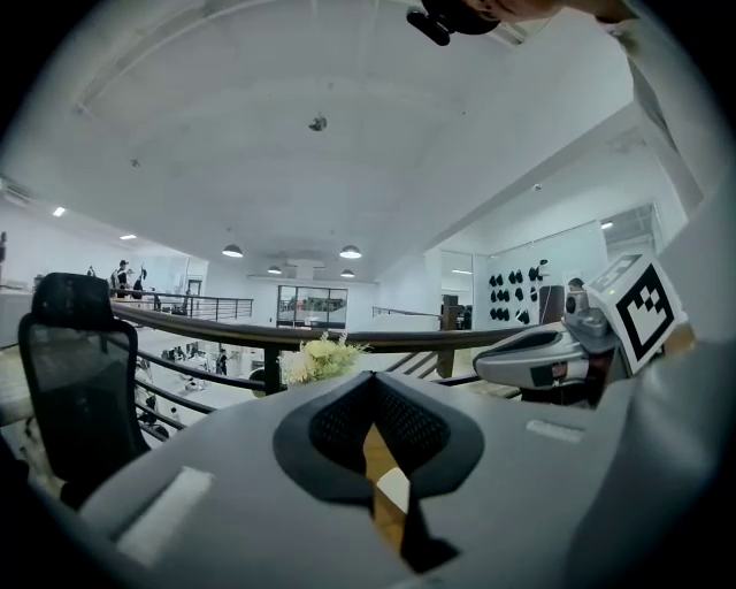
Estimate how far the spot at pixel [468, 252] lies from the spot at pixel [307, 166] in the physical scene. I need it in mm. 3610mm.
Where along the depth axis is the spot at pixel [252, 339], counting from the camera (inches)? 20.9in.
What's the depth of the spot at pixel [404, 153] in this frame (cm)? 234.8cm.
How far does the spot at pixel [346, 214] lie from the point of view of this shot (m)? 3.992m.
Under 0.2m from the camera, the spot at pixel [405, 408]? Yes.
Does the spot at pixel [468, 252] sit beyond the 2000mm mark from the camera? Yes.
